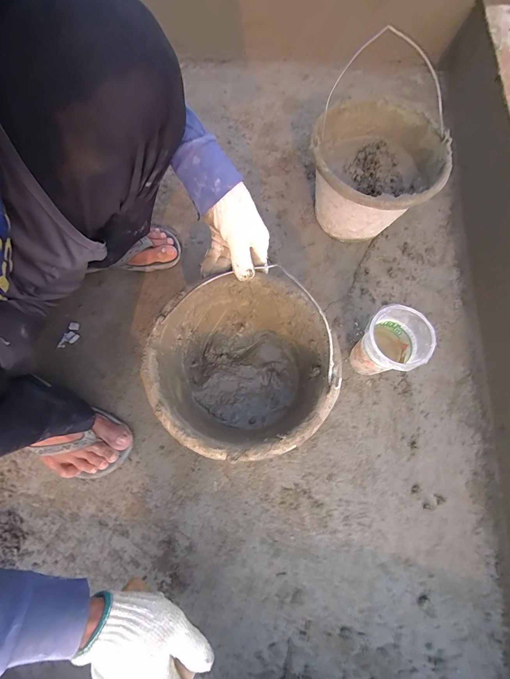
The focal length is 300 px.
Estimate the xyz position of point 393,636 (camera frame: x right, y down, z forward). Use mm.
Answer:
(200, 429, 426)

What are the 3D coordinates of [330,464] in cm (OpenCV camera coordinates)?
(12.8, 21.4, 50.5)

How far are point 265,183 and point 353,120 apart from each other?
0.697 feet

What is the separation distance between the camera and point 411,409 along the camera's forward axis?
53.4cm

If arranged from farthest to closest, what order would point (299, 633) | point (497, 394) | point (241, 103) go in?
point (241, 103) > point (497, 394) > point (299, 633)

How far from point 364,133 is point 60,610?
862 millimetres

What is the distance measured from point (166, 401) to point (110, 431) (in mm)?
183

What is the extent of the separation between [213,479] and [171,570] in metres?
0.139

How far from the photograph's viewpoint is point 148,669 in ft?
1.009

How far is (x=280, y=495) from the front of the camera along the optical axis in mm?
484

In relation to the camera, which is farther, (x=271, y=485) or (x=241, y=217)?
(x=271, y=485)

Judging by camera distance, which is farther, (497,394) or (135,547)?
(497,394)

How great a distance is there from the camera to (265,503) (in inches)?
18.97

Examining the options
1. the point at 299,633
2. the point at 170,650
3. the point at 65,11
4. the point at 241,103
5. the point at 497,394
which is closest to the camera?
the point at 65,11

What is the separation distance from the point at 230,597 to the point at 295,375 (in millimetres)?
345

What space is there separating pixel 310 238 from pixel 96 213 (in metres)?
0.465

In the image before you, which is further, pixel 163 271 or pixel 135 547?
pixel 163 271

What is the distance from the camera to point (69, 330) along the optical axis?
0.570 m

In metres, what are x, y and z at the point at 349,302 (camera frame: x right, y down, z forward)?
(0.195, -0.076, 0.605)

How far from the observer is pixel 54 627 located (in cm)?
28.6

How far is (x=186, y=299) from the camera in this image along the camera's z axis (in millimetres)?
424

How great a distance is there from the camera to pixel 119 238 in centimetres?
48.9

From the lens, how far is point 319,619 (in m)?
0.429
